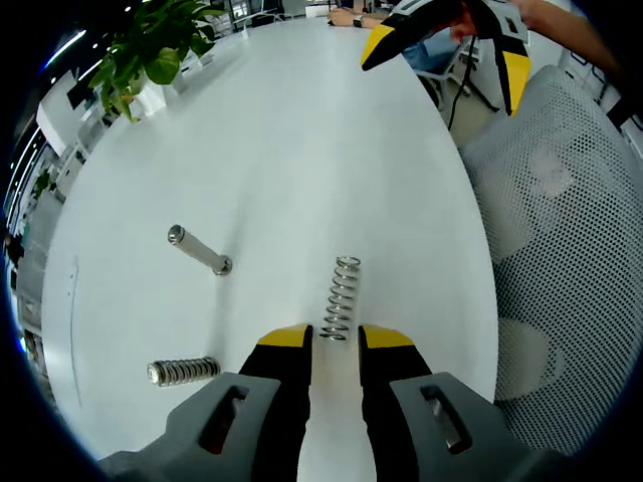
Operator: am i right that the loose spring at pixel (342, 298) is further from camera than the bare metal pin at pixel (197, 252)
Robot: yes
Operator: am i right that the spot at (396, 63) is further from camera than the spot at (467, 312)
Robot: yes
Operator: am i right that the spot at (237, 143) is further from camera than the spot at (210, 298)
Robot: yes
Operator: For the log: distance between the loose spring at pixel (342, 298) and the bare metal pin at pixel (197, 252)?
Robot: The bare metal pin at pixel (197, 252) lies at a distance from the loose spring at pixel (342, 298) of about 9.5 centimeters.
